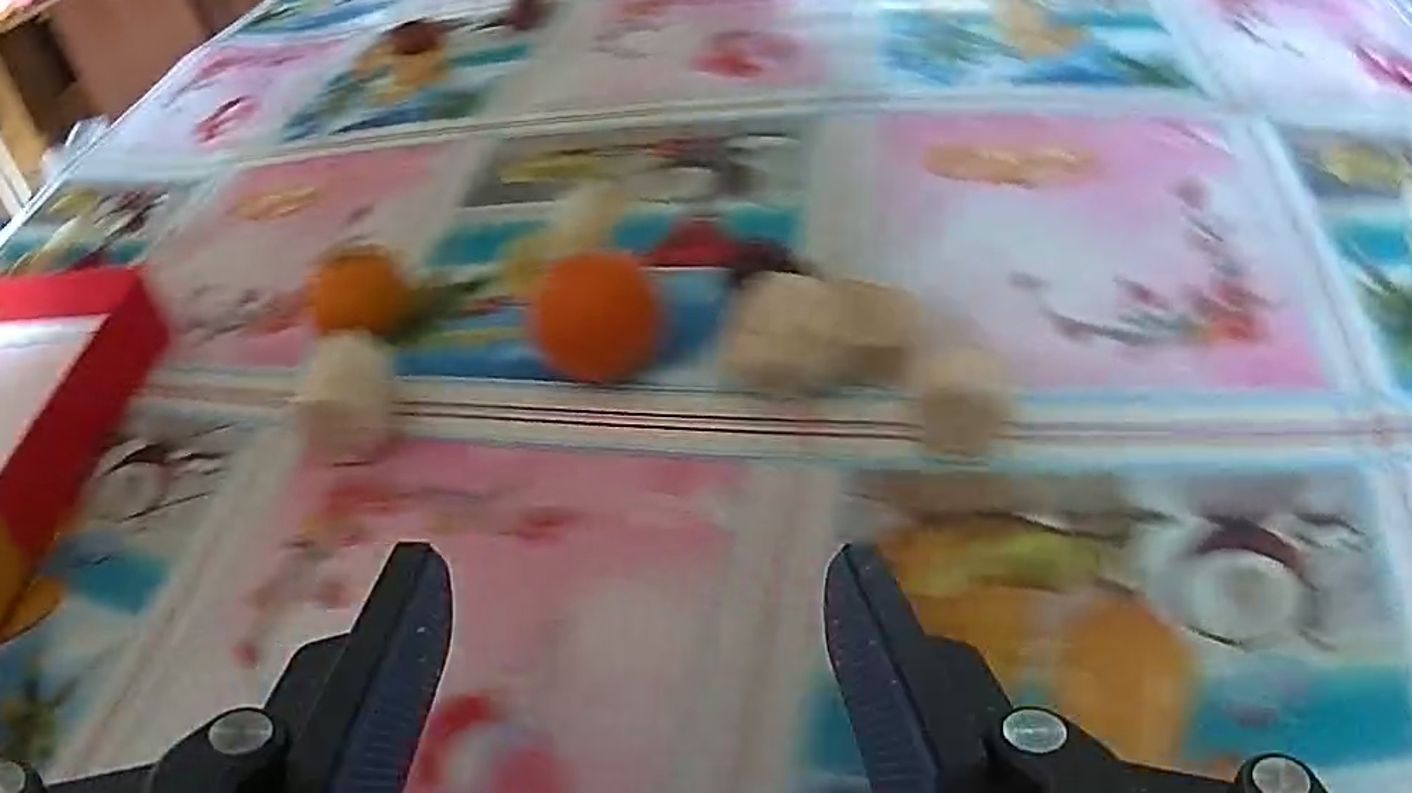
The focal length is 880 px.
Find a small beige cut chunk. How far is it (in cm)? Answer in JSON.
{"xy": [342, 402], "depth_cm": 20.6}
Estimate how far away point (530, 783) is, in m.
0.144
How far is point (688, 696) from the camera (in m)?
0.152
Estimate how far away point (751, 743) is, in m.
0.142
